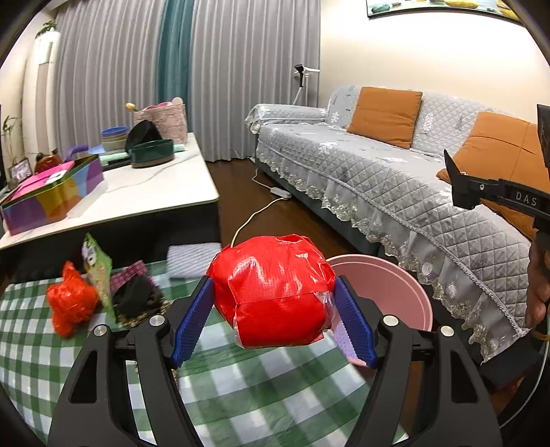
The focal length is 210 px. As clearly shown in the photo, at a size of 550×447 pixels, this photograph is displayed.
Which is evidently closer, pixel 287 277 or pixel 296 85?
pixel 287 277

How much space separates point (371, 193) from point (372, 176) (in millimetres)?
59

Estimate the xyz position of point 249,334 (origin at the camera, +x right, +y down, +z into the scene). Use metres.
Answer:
(-0.014, 0.059, 0.102)

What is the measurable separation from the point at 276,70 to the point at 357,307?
2403 millimetres

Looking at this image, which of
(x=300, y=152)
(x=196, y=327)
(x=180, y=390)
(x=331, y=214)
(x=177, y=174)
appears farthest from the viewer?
(x=300, y=152)

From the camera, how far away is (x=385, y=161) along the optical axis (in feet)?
2.026

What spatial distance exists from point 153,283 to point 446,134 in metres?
1.387

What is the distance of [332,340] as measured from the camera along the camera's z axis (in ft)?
0.725

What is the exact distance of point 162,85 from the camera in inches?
55.97

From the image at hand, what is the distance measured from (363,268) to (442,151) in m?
0.985

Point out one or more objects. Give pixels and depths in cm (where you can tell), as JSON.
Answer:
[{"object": "checked bench", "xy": [241, 385], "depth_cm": 17.1}, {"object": "crumpled red wad", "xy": [70, 299]}, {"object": "dark wrapper", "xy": [138, 299], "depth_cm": 20.2}, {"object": "white cloth", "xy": [193, 258], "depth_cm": 30.8}, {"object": "pink bin", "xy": [395, 292], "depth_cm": 38.2}, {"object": "green packet", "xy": [98, 272], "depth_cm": 21.5}]

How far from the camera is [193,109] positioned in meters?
1.722

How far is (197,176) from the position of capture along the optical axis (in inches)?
16.30

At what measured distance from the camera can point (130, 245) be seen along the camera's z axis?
11.34 inches

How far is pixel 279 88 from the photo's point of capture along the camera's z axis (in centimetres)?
193.2

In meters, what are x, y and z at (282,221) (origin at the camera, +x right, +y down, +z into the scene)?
(0.036, -0.012, 1.078)

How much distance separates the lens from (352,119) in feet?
4.253

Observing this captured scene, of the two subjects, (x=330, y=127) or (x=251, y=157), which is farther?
(x=251, y=157)
